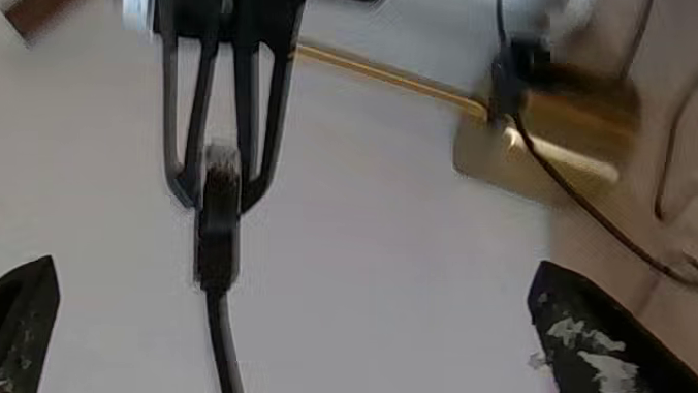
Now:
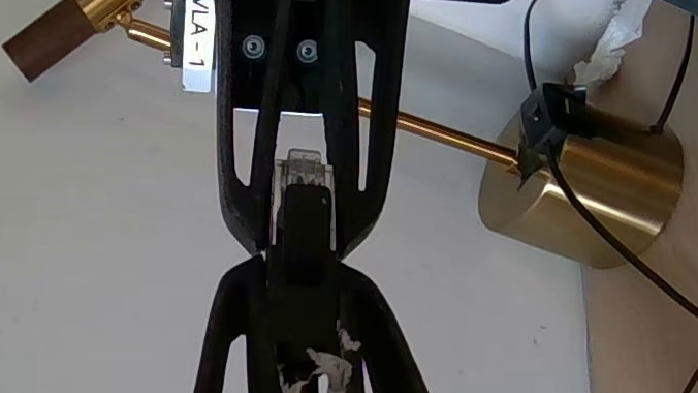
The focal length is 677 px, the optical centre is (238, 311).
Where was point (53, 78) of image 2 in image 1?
[45, 38]
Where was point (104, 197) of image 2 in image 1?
[101, 151]
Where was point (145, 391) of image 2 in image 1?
[143, 329]
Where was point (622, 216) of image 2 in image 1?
[580, 162]
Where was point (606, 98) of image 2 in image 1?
[577, 47]
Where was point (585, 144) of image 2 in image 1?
[548, 96]
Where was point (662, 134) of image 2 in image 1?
[622, 84]
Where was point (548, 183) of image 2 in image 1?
[513, 135]
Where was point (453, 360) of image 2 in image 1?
[423, 297]
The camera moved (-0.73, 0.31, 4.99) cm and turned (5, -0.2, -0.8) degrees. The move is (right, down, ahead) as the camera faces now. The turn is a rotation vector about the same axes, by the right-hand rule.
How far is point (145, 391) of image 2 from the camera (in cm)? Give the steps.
Same point in image 1: (143, 329)
Lens distortion: small
With the camera's turn undone = (143, 329) rotated by (-5, 0.2, 0.8) degrees = (144, 387)
Shift in y = 387 - 391 = -4 px, too small to triangulate
Depth ~ 45.6 cm
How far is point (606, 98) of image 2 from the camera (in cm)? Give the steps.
Same point in image 1: (577, 47)
Lens distortion: small
With the camera's turn undone = (577, 47) rotated by (-5, 0.2, 0.8) degrees = (573, 117)
Shift in x = 573 - 606 = -33 px
Pixels from centre = 573 - 238 = 335 px
Depth = (focal length * move right - pixels from centre * move ahead) / shift = (677 * (-0.73) - 335 * 4.99) / (-33) = (-494.21 - 1671.65) / (-33) = -2165.86 / (-33) = 65.6 cm
